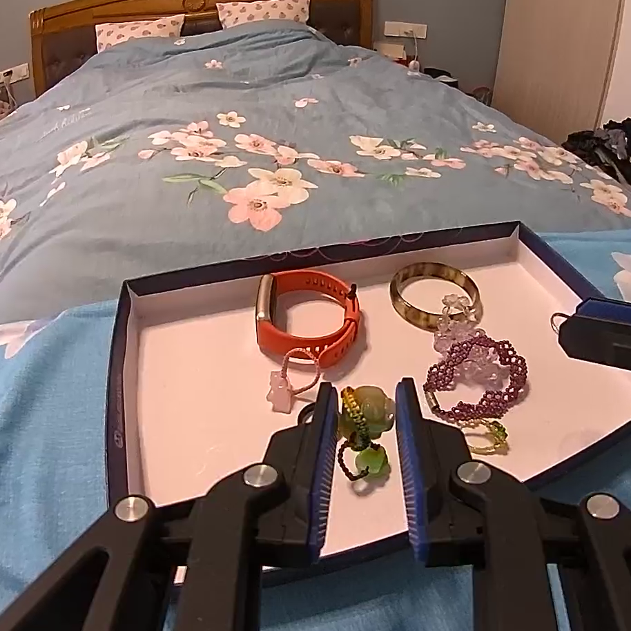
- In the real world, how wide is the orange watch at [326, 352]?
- roughly 2.3 inches
